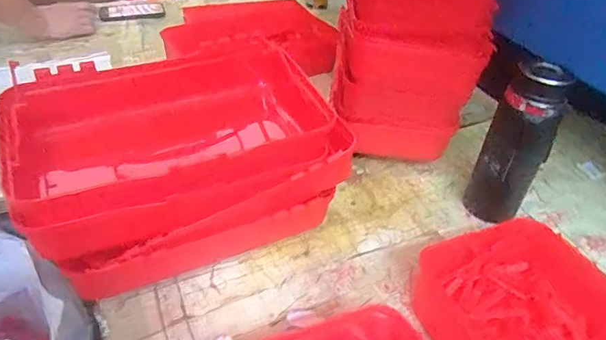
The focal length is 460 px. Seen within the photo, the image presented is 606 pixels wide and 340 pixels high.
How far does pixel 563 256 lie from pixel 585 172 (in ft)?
1.039

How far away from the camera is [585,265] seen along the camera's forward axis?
564 mm

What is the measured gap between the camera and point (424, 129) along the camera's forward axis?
2.358 ft

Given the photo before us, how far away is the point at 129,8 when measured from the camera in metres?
1.196

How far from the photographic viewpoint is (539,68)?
1.964ft

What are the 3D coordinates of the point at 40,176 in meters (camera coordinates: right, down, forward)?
(-0.337, 0.008, 0.585)

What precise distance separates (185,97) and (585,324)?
570 mm

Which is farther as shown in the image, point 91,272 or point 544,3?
point 544,3

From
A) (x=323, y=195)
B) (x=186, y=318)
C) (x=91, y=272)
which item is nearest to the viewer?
(x=91, y=272)

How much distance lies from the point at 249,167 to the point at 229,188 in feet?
0.111

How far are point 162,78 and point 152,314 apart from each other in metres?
0.296

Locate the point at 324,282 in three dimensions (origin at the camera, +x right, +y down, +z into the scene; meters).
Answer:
(0.028, 0.144, 0.593)

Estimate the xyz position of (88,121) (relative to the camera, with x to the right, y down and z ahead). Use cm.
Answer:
(-27.7, -6.3, 58.8)

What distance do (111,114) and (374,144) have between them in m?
0.390

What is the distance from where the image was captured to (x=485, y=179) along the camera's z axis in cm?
69.3

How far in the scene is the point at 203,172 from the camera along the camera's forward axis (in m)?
0.478

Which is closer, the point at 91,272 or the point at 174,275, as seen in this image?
the point at 91,272

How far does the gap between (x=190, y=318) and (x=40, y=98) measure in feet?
1.037

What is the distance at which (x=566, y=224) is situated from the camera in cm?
71.6

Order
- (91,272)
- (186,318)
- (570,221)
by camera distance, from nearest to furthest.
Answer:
(91,272), (186,318), (570,221)

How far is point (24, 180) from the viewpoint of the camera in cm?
57.5

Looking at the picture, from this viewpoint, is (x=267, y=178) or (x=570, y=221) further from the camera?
(x=570, y=221)

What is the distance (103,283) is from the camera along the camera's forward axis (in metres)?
0.518
